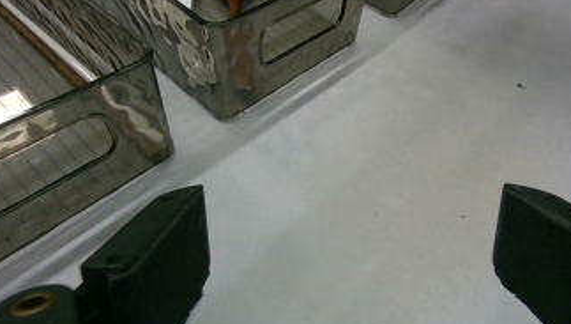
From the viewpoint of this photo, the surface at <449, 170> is 25.5 cm away.
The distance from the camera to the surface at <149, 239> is 7.3 cm.
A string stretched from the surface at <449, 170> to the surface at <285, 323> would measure 15.0 cm.
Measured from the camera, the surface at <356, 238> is 22.2 cm away.
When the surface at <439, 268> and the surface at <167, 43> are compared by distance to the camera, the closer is the surface at <439, 268>.
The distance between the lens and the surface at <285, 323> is 19.2 cm.
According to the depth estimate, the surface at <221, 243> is 21.7 cm from the camera.
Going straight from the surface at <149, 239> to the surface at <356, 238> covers 16.6 cm.
